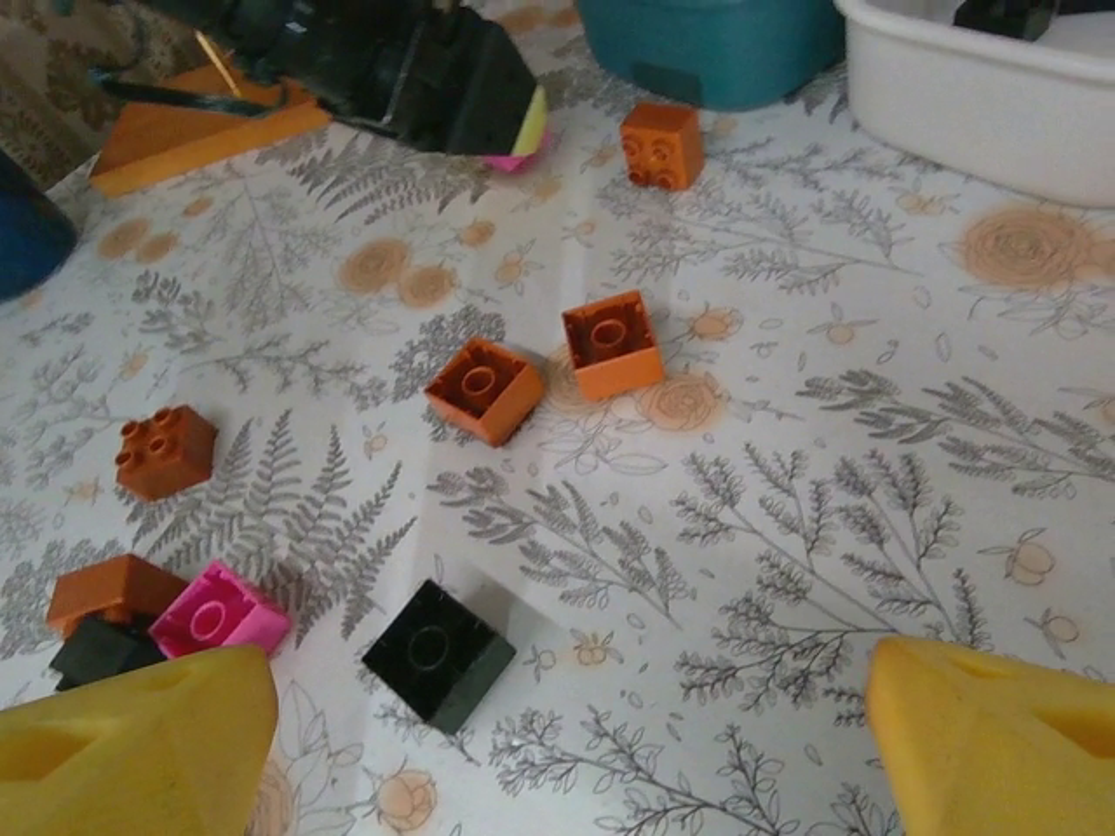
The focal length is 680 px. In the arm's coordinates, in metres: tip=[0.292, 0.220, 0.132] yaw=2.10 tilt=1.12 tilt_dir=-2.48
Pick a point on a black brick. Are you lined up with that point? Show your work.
Black brick: at (438, 653)
Going straight down, the gripper lands at: (679, 804)
Gap right in the image ≈ -0.065 m
Gap up in the image ≈ 0.040 m
Image right, in the arm's axes = (cos(yaw), sin(yaw)) = (cos(2.10), sin(2.10)) = (-0.505, 0.863)
Image up, in the arm's axes = (-sin(yaw), cos(yaw)) = (-0.863, -0.505)
Move = gap right · image right + gap up · image up = -0.065 · (-0.505, 0.863) + 0.040 · (-0.863, -0.505) = (-0.002, -0.076) m
Goal = tip + move = (0.292, 0.220) + (-0.002, -0.076) = (0.290, 0.144) m
Distance to move = √((-0.002)² + (-0.076)²) = 0.076 m
Lined up (within 0.02 m)? 0.076 ≥ 0.02, so no
